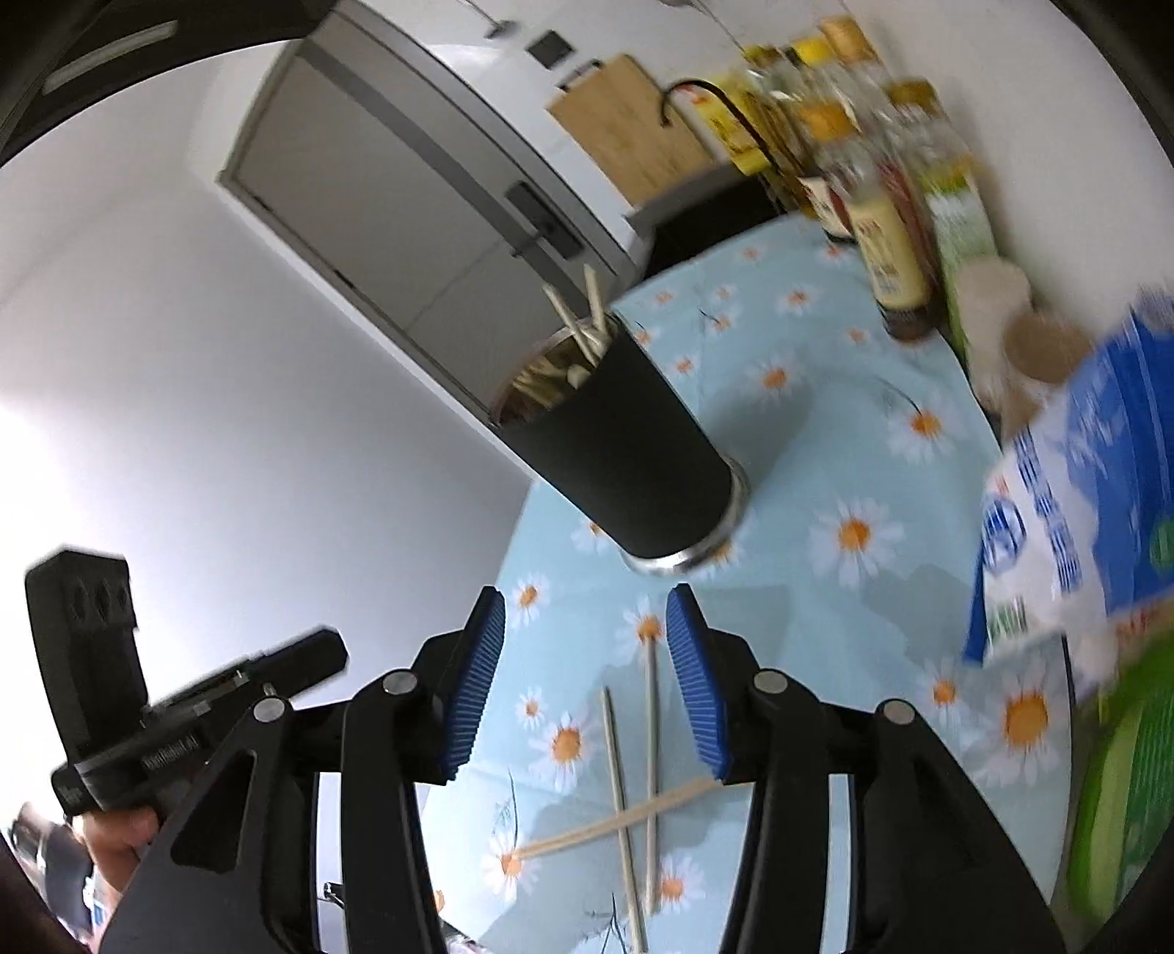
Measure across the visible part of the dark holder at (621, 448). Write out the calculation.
Actual size ≈ 9.6 cm
Edge pixels: (571, 501), (685, 407)
Size in pixels = √((685 − 571)² + (501 − 407)²) = 148 px
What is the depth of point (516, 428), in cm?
24.8
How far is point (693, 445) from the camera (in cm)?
28.4
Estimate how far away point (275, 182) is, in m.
1.034
